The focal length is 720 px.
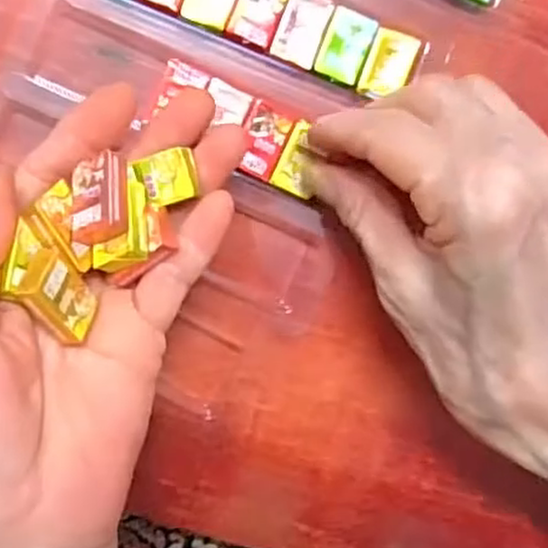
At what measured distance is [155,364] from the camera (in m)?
0.222

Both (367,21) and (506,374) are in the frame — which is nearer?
(506,374)

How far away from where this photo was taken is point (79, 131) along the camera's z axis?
21.7 cm

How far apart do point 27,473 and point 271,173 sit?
131 mm

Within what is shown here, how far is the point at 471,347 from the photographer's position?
212 mm

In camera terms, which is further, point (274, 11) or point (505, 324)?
point (274, 11)

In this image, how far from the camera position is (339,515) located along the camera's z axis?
0.289 meters

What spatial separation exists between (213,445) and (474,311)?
0.118 meters

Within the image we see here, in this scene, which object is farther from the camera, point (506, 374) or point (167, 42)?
point (167, 42)

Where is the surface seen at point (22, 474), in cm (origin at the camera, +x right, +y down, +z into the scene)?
(-6.7, 5.3, 18.9)

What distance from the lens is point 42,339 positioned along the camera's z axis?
21.6 centimetres

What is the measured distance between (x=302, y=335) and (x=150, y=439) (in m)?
0.069

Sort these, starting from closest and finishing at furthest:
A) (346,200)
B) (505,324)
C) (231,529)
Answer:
1. (505,324)
2. (346,200)
3. (231,529)

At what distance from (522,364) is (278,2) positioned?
0.147 meters

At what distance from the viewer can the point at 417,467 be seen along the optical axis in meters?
0.291

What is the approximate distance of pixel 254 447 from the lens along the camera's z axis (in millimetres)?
279

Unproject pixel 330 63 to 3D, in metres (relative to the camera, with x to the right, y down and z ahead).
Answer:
(0.020, -0.076, 0.259)

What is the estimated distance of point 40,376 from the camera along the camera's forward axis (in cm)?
20.9

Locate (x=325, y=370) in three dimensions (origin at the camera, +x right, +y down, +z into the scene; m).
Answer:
(0.020, 0.037, 0.282)

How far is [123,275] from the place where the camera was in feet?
0.745

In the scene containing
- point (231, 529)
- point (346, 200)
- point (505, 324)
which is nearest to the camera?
point (505, 324)

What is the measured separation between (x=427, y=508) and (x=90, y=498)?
5.81 inches

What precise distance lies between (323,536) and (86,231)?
158 mm
